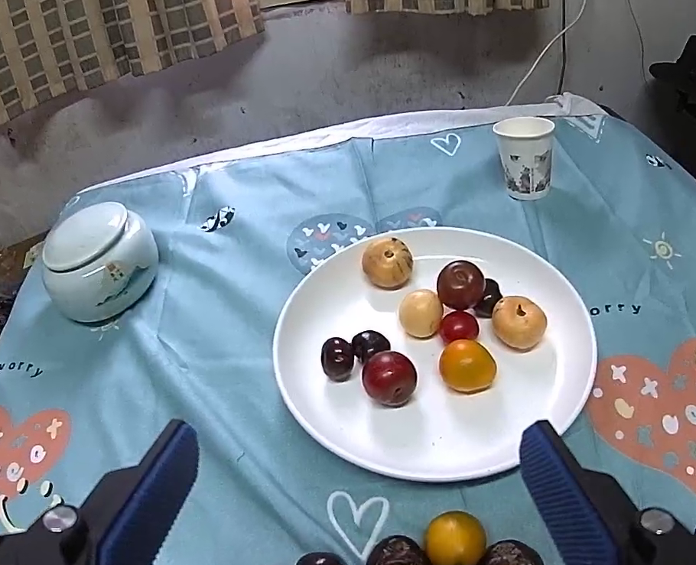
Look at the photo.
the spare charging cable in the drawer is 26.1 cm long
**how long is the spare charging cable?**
26.1 cm

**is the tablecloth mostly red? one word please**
no

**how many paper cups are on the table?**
just one cup

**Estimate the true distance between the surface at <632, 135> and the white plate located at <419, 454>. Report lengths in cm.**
Approximately 56.6 cm

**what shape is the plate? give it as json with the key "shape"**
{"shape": "round"}

